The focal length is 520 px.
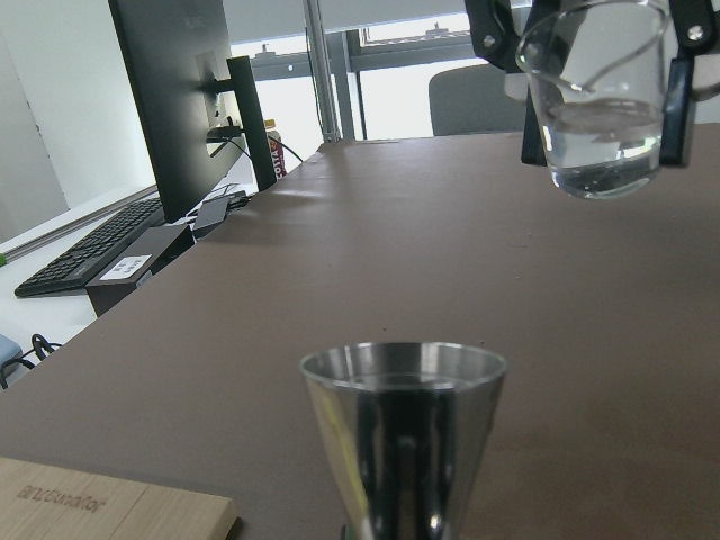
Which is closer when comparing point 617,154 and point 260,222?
point 617,154

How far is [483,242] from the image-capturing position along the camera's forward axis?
2.190 feet

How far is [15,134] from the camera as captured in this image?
75.84 inches

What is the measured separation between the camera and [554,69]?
18.5 cm

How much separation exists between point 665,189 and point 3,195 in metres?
2.275

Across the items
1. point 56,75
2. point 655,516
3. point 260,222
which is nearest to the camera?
point 655,516

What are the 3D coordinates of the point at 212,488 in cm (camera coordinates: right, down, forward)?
(-10.4, 15.1, 36.6)

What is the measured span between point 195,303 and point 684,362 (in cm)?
49.8

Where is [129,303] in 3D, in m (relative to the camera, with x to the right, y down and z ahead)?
(-0.281, 0.037, 0.637)

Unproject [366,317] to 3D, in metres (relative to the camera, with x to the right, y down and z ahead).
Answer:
(0.006, 0.046, 0.542)

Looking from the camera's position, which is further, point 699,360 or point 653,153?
point 699,360

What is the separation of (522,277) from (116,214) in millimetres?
1003

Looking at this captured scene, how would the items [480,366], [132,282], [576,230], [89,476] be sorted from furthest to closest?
[132,282] → [576,230] → [89,476] → [480,366]

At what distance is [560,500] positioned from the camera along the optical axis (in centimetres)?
32.4

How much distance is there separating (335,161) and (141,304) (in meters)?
0.592

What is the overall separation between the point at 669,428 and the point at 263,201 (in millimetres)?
723

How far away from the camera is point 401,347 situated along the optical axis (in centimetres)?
15.0

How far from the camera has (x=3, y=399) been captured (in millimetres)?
490

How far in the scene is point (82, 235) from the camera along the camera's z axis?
3.919 ft

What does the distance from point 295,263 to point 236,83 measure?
0.427 meters

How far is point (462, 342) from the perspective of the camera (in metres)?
0.483

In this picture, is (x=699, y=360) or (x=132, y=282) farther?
(x=132, y=282)

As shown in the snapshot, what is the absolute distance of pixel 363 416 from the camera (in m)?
0.108
